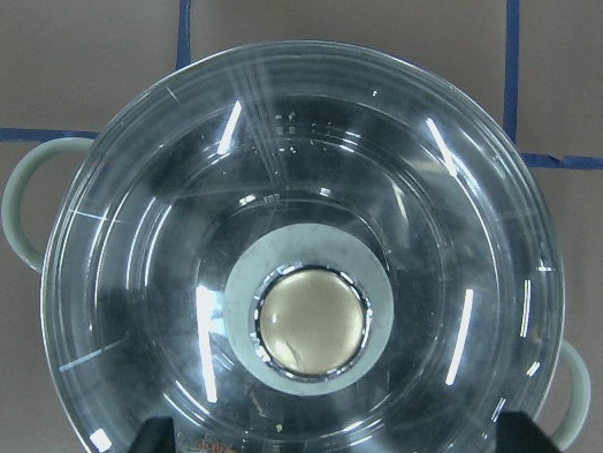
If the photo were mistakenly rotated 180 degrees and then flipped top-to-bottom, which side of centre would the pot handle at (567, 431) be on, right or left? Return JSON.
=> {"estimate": "left"}
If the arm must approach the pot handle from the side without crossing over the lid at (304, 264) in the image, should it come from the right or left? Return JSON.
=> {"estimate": "right"}
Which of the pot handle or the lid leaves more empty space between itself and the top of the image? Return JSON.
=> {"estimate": "the pot handle"}
